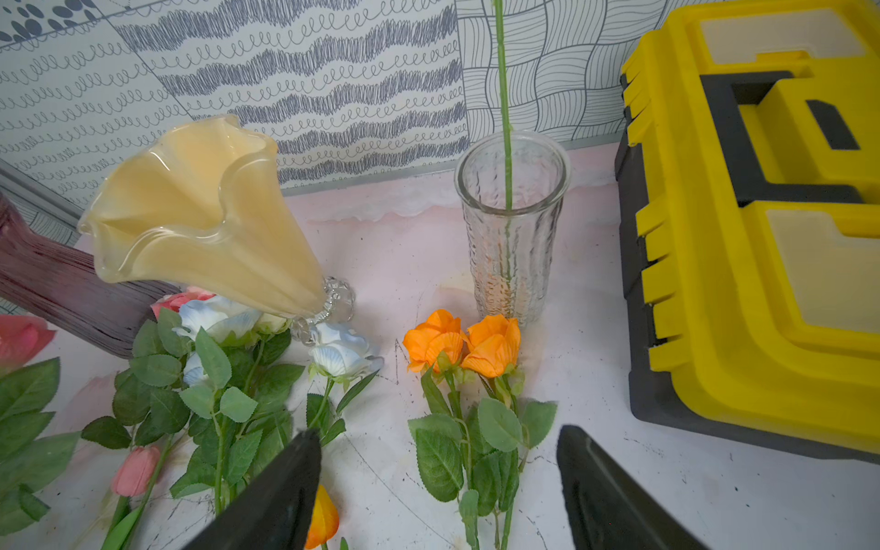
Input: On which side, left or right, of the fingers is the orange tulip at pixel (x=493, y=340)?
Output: Right.
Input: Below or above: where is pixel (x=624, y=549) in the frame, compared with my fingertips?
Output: Below.
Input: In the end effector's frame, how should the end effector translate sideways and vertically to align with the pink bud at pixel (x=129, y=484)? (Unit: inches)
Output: Left by 12.5 in and down by 9.5 in.
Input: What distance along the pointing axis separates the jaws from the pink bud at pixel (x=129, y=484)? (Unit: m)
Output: 0.127 m.
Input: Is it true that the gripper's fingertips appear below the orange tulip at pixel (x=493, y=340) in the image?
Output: Yes.
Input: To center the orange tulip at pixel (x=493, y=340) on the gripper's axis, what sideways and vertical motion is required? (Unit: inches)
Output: Right by 2.1 in and down by 4.2 in.
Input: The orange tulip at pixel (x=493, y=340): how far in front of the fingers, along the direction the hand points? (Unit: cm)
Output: 17.8 cm.
